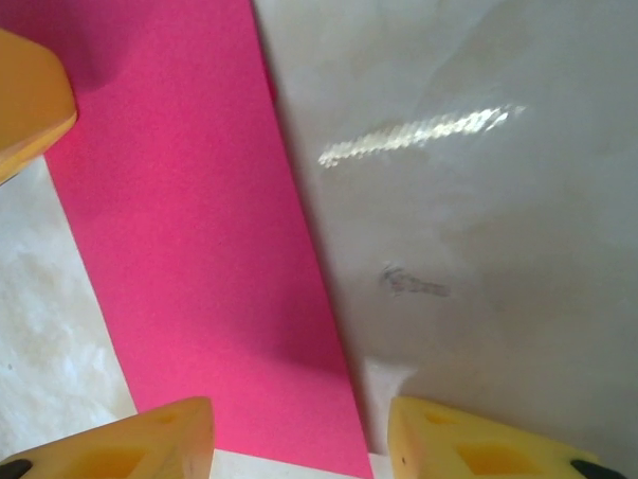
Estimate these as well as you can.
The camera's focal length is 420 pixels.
- end effector tip to the pink paper sheet at column 170, row 170 distance: 0.07 meters.
